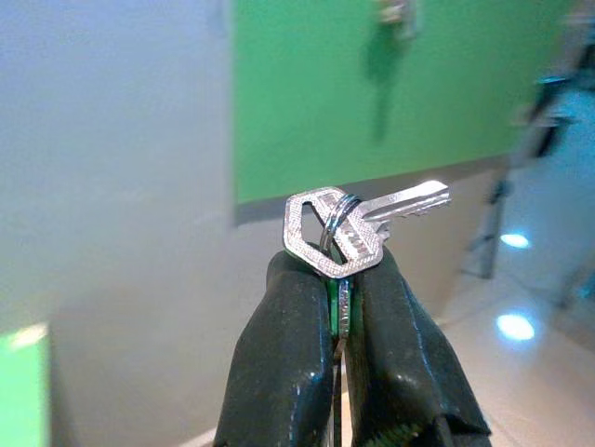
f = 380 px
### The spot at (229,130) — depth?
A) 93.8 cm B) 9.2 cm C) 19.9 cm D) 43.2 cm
D

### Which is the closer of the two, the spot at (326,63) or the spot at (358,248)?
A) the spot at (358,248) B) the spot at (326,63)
A

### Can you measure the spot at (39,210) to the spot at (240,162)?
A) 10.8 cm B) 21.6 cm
B

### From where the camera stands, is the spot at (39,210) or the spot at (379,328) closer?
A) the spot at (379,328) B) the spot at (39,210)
A

